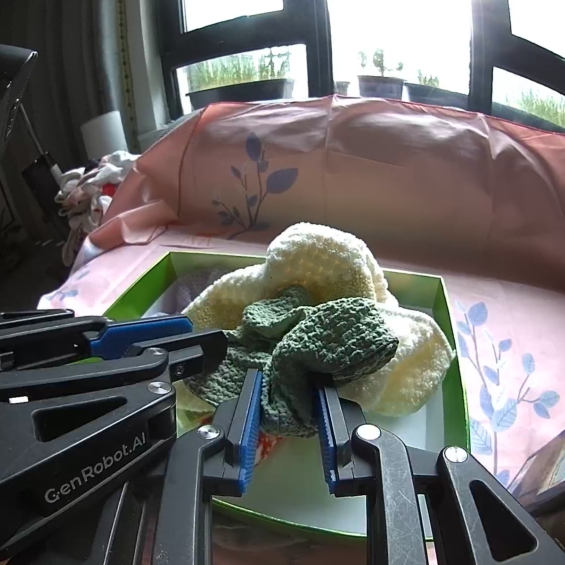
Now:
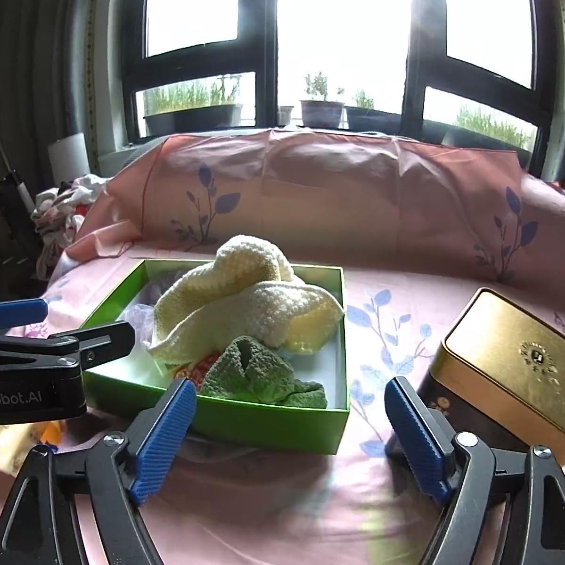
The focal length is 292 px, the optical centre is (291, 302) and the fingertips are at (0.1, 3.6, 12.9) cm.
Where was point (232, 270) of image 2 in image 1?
[295, 279]
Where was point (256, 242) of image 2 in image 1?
[333, 237]
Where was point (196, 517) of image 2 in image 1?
out of view
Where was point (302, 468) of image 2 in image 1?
out of view
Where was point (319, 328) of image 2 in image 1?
[423, 377]
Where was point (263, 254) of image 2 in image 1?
[348, 257]
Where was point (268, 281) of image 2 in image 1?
[356, 299]
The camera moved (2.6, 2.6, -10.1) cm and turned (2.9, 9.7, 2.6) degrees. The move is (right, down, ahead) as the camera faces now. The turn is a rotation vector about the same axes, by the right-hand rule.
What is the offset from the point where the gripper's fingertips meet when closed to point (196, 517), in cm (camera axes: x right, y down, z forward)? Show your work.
In image 1: out of view, so can't triangulate
Estimated depth: about 18.2 cm
Right of the camera: about -7.8 cm
Down from the camera: about 17.7 cm
From the fingertips = (right, down, depth) - fingertips = (-7.8, 17.7, 18.2) - (0.1, 3.6, 12.9) = (-7.9, 14.1, 5.3) cm
Is that point where the fingertips would close? no
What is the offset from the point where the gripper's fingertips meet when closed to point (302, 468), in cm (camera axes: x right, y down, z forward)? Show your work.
In image 1: out of view, so can't triangulate
Estimated depth: about 22.5 cm
Right of the camera: about 1.0 cm
Down from the camera: about 14.4 cm
From the fingertips = (right, down, depth) - fingertips = (1.0, 14.4, 22.5) - (0.1, 3.6, 12.9) = (0.9, 10.8, 9.6) cm
Is that point where the fingertips would close? no
